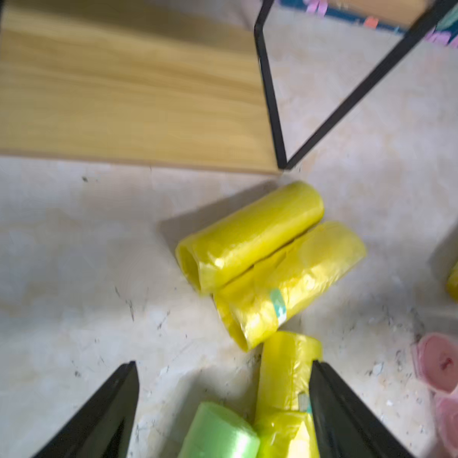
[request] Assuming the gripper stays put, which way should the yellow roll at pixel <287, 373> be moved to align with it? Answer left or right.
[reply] left
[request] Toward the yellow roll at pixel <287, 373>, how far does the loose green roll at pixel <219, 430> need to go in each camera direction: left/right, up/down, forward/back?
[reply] 5.0 cm right, 2.3 cm up, 2.3 cm forward
